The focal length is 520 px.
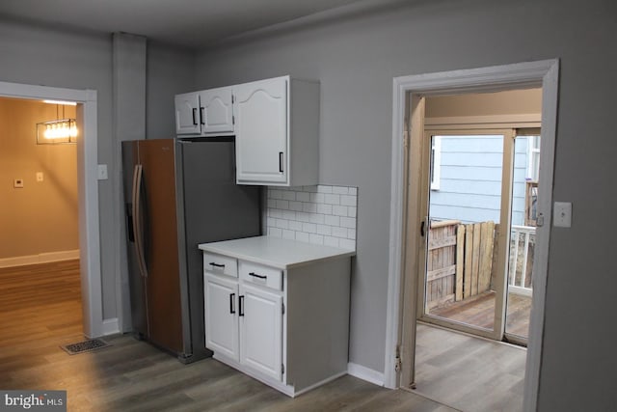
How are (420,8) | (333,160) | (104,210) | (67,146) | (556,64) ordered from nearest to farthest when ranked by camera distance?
(556,64), (420,8), (333,160), (104,210), (67,146)

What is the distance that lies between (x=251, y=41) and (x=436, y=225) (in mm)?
2280

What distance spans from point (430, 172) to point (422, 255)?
0.75m

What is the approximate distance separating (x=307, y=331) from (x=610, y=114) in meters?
2.03

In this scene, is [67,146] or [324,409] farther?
[67,146]

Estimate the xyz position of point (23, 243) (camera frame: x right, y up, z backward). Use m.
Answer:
(-3.64, -0.48, -6.59)

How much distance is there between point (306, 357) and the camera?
324 cm

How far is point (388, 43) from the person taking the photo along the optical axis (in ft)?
10.4

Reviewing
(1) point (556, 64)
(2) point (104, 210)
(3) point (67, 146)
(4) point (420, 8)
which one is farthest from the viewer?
(3) point (67, 146)

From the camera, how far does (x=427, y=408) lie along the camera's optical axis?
121 inches

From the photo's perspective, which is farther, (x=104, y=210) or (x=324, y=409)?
(x=104, y=210)

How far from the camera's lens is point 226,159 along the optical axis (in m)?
3.81

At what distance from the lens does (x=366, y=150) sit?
11.0ft

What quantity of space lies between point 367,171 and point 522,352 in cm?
197

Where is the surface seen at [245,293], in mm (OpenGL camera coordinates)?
(-413, -574, -3373)

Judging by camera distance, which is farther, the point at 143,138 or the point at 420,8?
the point at 143,138

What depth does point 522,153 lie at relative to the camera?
14.2ft

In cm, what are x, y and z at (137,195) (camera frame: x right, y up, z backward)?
(-128, 8, -386)

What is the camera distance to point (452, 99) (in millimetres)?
4348

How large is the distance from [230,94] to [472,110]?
1973 millimetres

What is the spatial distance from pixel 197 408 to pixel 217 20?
2590 mm

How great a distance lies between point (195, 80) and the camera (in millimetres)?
4730

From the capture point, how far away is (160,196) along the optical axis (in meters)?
3.72
